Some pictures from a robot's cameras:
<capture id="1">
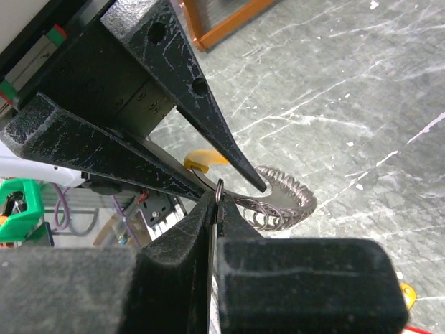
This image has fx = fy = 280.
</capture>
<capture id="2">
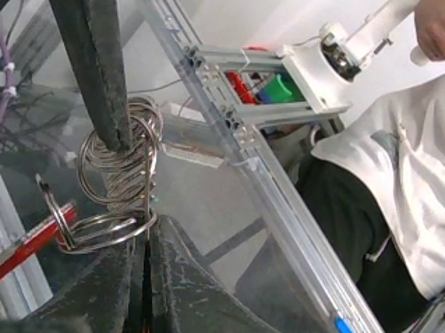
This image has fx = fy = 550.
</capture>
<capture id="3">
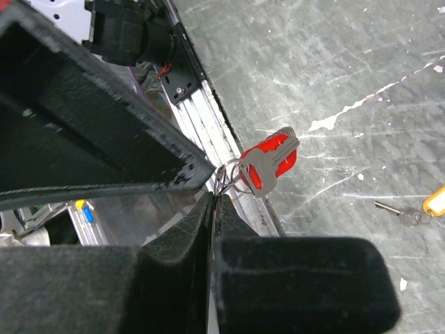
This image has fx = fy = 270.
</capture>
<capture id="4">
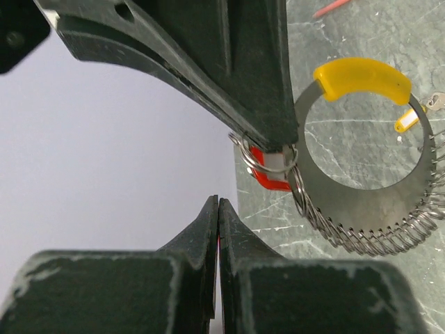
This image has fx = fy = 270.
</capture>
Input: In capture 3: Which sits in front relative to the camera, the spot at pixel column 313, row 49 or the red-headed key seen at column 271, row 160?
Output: red-headed key seen at column 271, row 160
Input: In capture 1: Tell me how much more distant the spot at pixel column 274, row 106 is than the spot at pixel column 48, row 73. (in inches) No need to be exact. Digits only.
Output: 14
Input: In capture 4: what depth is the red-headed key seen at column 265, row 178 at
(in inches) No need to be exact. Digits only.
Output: 4
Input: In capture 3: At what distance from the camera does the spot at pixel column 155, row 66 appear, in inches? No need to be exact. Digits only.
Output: 20
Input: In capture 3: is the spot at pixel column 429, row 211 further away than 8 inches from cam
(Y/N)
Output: Y
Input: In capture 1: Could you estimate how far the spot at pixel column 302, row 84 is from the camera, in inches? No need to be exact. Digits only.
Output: 17
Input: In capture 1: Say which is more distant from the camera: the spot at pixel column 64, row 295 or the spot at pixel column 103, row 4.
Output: spot at pixel column 103, row 4
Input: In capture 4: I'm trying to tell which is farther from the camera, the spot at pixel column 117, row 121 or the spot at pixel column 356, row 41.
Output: spot at pixel column 117, row 121
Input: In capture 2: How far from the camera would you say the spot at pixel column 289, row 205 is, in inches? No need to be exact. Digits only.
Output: 33
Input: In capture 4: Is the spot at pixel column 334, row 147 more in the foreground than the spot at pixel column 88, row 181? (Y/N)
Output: Y
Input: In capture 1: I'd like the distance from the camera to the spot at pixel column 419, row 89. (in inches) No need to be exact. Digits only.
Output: 13
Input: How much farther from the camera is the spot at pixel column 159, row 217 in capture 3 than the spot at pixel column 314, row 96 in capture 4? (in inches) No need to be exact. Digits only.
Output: 18
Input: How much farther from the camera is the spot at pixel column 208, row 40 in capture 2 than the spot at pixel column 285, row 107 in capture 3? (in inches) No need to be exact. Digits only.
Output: 59
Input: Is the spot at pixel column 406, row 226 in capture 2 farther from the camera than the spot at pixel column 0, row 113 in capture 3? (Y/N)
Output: Y
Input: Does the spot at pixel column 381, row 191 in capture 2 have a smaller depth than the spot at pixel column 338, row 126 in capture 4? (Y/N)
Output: N
